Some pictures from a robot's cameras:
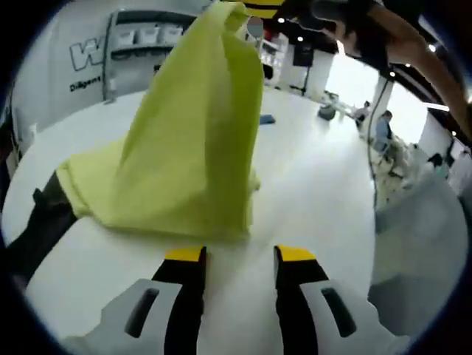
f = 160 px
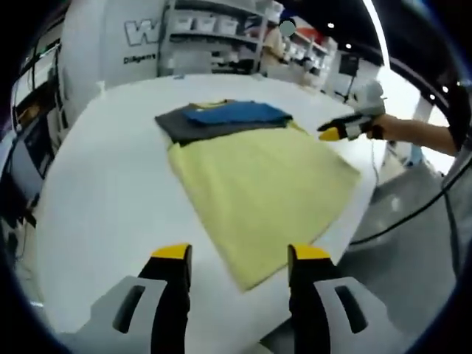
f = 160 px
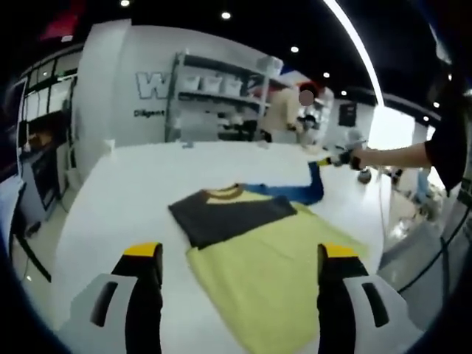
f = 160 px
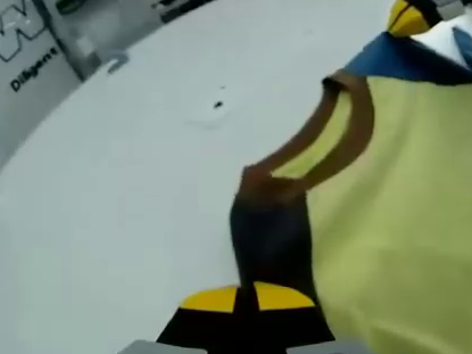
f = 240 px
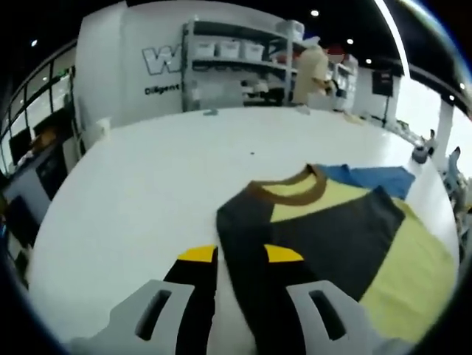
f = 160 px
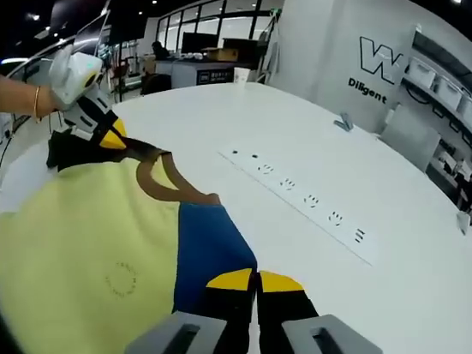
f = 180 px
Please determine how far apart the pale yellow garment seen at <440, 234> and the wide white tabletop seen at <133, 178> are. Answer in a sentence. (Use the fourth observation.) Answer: I get 10.0in.
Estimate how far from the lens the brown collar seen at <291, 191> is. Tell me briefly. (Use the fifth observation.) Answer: 8.3in from the camera.
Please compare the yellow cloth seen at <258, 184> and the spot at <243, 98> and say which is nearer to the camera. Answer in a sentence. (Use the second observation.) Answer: The yellow cloth seen at <258, 184> is in front.
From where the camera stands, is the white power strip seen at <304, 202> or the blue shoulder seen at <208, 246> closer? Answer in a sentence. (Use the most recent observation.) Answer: It looks like the blue shoulder is nearer.
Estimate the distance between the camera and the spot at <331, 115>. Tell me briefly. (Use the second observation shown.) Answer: 27.3in.
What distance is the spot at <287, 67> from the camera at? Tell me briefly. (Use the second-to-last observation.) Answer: Maybe 75.2in.
